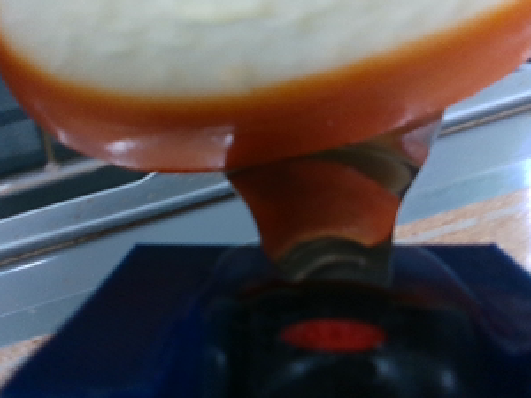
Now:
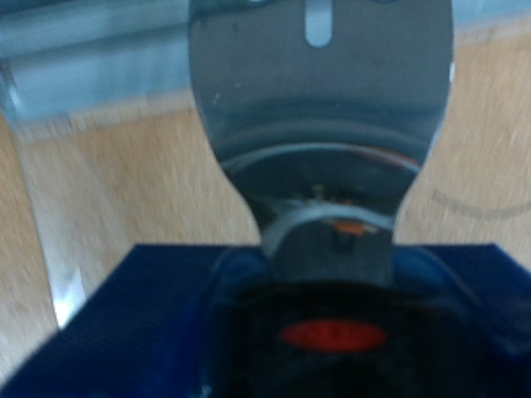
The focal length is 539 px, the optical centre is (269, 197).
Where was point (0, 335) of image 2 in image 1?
out of view
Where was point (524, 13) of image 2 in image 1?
out of view
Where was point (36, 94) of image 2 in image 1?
out of view
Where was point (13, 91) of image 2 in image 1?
out of view
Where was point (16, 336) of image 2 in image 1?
out of view
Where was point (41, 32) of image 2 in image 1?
out of view
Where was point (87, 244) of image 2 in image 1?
out of view
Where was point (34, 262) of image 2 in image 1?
out of view
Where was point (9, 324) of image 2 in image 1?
out of view
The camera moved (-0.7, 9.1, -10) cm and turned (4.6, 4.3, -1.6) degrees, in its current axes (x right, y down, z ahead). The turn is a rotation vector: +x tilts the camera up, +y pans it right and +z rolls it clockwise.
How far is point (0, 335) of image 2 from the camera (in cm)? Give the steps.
Match in image 1: out of view, so can't triangulate
Depth by eye ≈ 28.5 cm
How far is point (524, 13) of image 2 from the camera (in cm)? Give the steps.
Match in image 1: out of view, so can't triangulate
Depth by eye ≈ 28.8 cm
